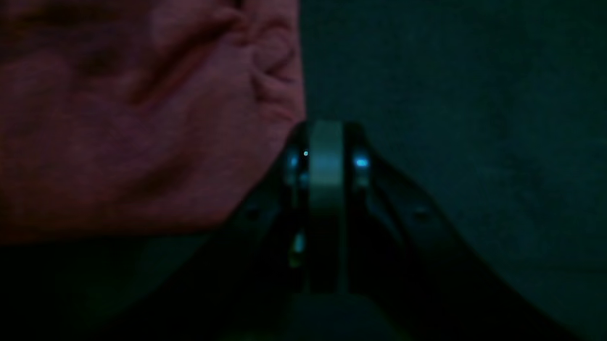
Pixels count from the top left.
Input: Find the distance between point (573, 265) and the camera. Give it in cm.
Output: roughly 19.9 cm
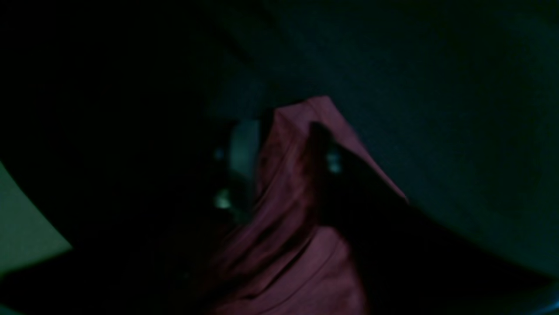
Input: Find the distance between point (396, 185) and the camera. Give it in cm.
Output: roughly 18.9 cm
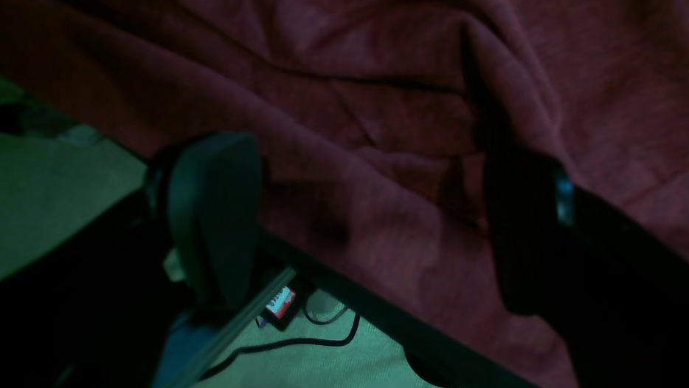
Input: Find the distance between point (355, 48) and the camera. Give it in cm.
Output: roughly 14.7 cm
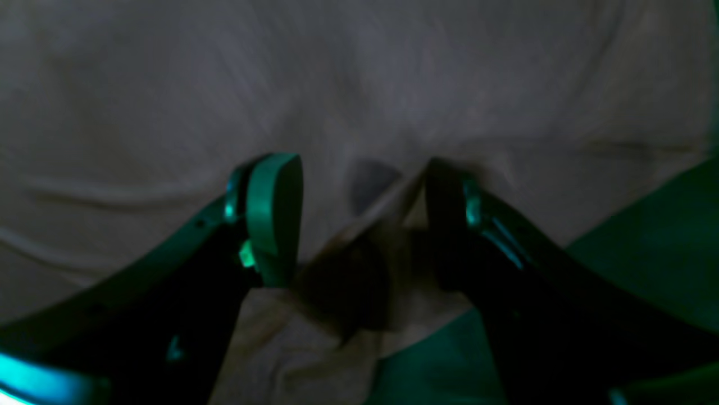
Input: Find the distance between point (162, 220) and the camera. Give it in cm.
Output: roughly 20.9 cm
